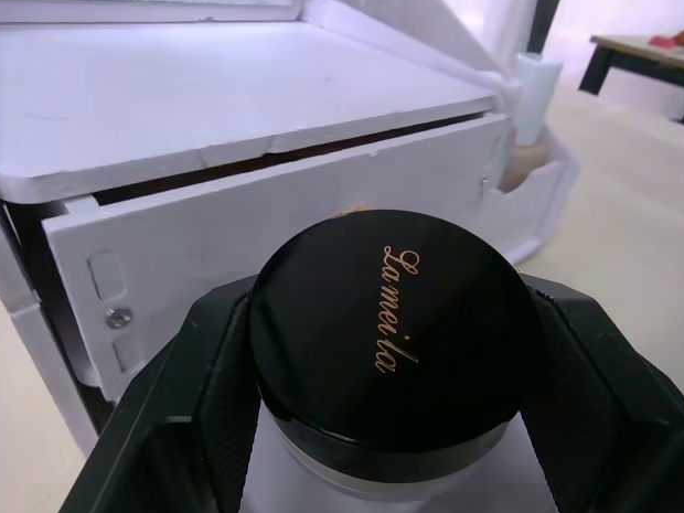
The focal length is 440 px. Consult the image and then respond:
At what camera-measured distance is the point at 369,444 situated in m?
0.061

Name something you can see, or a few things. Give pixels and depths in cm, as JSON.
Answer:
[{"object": "round black-lidded compact", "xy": [388, 326], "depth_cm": 7.2}]

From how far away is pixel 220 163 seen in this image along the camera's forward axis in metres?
0.110

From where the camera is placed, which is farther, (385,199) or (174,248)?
(385,199)

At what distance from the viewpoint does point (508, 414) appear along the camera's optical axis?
6.5cm

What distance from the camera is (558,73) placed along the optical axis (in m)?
0.234

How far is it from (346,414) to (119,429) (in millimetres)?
31

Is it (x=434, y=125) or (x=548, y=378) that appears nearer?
(x=548, y=378)

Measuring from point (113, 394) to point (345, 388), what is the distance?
0.075 meters

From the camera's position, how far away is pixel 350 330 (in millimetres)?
72

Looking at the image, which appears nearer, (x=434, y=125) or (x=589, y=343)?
(x=589, y=343)

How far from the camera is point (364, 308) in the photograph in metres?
0.075

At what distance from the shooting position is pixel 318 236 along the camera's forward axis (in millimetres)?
87

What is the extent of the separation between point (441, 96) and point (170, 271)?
0.121m

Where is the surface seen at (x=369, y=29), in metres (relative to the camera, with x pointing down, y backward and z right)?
(-0.115, -0.218, 0.014)

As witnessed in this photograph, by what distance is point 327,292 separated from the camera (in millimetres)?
77

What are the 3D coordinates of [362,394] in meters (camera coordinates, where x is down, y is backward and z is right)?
(0.021, -0.066, 0.003)

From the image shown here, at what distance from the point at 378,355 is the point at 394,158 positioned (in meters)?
0.081
